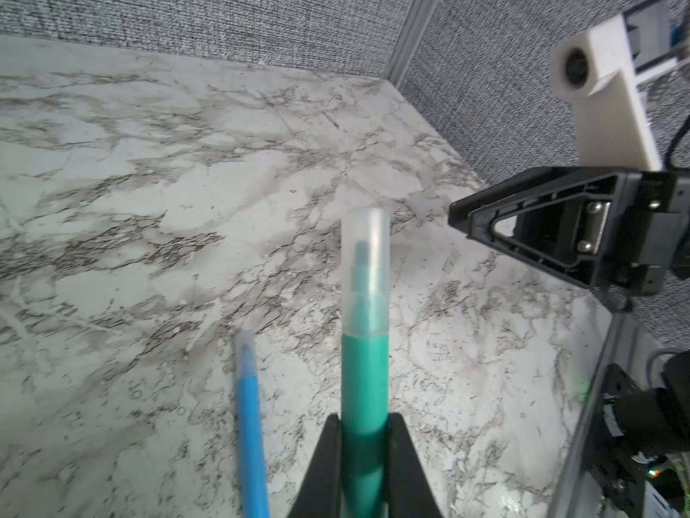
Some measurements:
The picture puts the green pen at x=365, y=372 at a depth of 3.2 inches.
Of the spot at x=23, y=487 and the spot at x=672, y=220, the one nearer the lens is the spot at x=672, y=220.
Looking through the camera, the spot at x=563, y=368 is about 14.9 inches away.
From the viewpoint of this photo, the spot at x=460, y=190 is 21.8 inches away.
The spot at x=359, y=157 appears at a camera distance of 18.9 inches.
